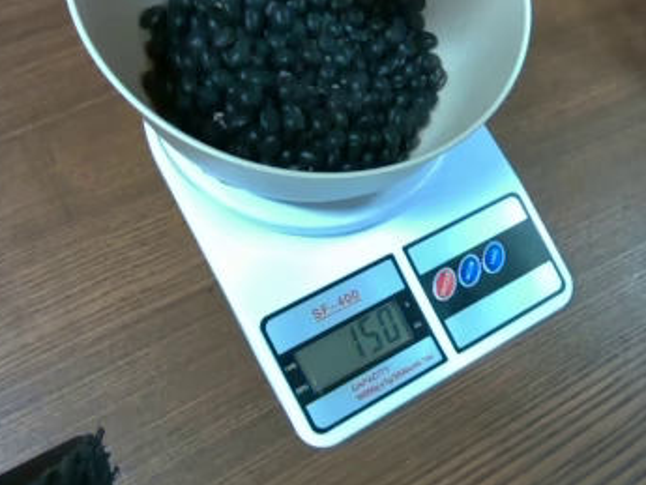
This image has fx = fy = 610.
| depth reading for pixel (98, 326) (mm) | 280 |
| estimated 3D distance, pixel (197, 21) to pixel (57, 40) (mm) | 96 |
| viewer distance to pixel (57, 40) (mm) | 323 |
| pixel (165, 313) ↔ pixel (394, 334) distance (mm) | 103 |
